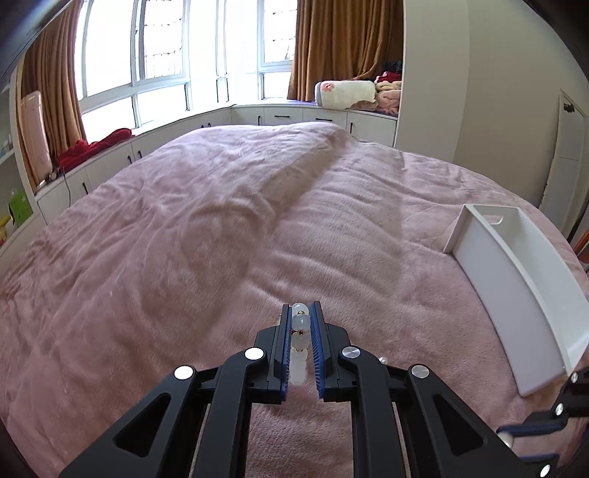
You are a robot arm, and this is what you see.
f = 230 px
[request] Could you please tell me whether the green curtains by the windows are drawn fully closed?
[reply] The curtains are brown, and they're open.
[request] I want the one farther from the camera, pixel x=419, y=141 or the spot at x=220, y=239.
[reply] It's pixel x=419, y=141.
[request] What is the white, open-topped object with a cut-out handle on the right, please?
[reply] A white storage bin.
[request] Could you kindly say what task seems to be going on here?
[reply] Possibly picking up a small item from the bed.
